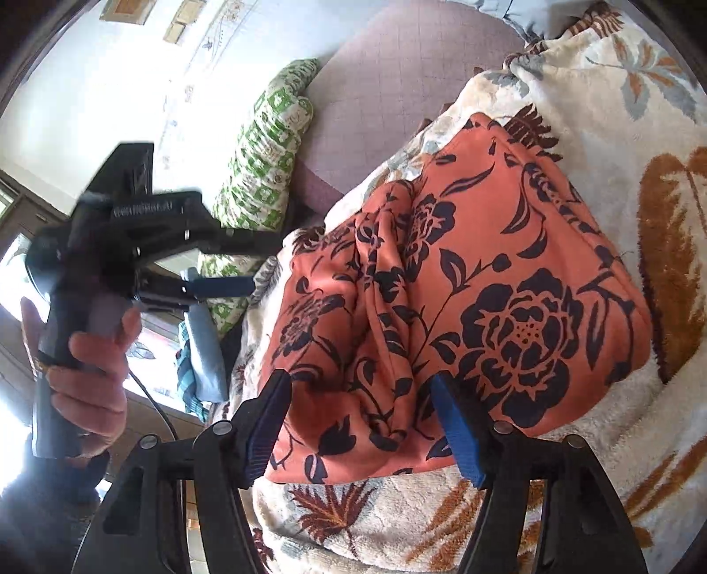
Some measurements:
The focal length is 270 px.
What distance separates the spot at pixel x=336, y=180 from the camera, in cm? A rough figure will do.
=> roughly 46 cm
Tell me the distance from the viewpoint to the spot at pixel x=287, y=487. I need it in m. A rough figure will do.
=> roughly 0.23 m
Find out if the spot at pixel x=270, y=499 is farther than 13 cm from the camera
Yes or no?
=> yes
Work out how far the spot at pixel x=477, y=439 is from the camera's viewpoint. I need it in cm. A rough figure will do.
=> roughly 7 cm
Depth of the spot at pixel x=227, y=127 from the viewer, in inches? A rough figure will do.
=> roughly 24 in
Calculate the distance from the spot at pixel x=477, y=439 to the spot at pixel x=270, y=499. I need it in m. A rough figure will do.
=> roughly 0.29 m
